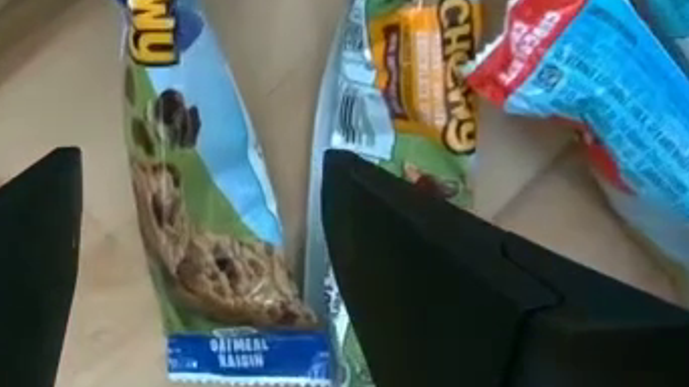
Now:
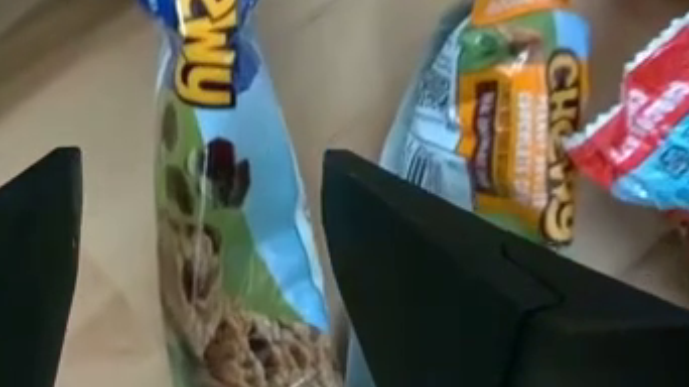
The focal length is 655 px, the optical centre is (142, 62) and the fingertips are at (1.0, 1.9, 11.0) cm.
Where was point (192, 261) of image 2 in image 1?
[159, 194]
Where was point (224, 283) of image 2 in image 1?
[188, 211]
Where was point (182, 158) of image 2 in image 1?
[142, 109]
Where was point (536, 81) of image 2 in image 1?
[430, 21]
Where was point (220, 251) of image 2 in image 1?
[180, 184]
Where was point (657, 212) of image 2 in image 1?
[546, 122]
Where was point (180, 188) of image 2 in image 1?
[143, 135]
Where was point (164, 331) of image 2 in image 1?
[146, 260]
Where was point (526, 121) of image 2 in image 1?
[424, 55]
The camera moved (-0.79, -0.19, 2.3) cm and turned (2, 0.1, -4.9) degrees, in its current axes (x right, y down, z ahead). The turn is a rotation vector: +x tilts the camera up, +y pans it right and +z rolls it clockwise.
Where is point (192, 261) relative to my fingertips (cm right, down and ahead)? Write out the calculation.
Same point in image 1: (159, 194)
Lens distortion: small
Without the rotation = (159, 194) rotated by (-2, -0.1, 4.9) degrees = (146, 219)
Disparity in x = 146 - 192 = -46 px
Pixels from centre = 146 - 142 = 4 px
Depth = (focal length · move right - pixels from centre · move ahead) / disparity = (655 · (-0.79) - 4 · 2.3) / (-46) = (-517.45 - 9.2) / (-46) = -526.65 / (-46) = 11.4 cm
Right of the camera = (x - centre x) · depth / focal length = (192 - 142) · 11.4 / 655 = 0.9 cm
Down from the camera = (y - centre y) · depth / focal length = (261 - 62) · 11.4 / 655 = 3.5 cm
From the fingertips = (right, down, depth) - fingertips = (0.9, 3.5, 11.4) - (1.0, 1.9, 11.0) = (-0.1, 1.6, 0.4) cm
Between the fingers? maybe
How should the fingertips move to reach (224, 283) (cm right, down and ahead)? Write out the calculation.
Same point in image 1: (188, 211)
Lens distortion: small
Without the rotation = (188, 211) rotated by (-2, -0.1, 4.9) degrees = (173, 239)
Disparity in x = 173 - 224 = -51 px
Pixels from centre = 173 - 142 = 31 px
Depth = (focal length · move right - pixels from centre · move ahead) / disparity = (655 · (-0.79) - 31 · 2.3) / (-51) = (-517.45 - 71.3) / (-51) = -588.75 / (-51) = 11.5 cm
Right of the camera = (x - centre x) · depth / focal length = (224 - 142) · 11.5 / 655 = 1.4 cm
Down from the camera = (y - centre y) · depth / focal length = (283 - 62) · 11.5 / 655 = 3.9 cm
From the fingertips = (right, down, depth) - fingertips = (1.4, 3.9, 11.5) - (1.0, 1.9, 11.0) = (0.4, 2.0, 0.5) cm
Between the fingers? no
